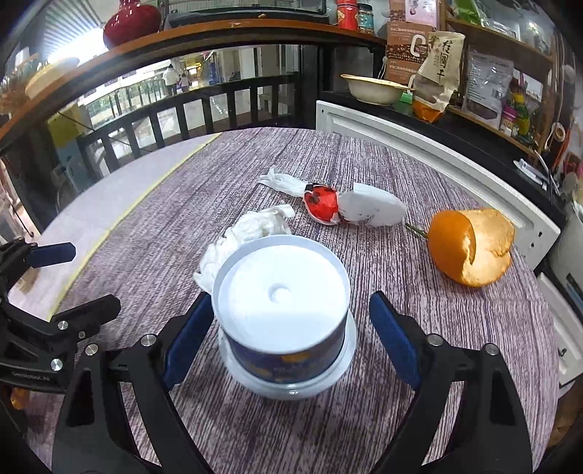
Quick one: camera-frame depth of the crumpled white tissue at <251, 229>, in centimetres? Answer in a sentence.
In this image, the depth of the crumpled white tissue at <251, 229> is roughly 15.3 centimetres.
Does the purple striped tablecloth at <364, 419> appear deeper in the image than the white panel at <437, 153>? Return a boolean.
False
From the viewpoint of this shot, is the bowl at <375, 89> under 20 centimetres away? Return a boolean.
False
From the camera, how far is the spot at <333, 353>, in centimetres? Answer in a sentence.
The depth of the spot at <333, 353> is 10.3 centimetres.
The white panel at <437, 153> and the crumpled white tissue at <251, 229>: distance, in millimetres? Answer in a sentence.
Between the white panel at <437, 153> and the crumpled white tissue at <251, 229>, the distance is 462 millimetres.
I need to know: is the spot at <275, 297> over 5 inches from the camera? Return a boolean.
False
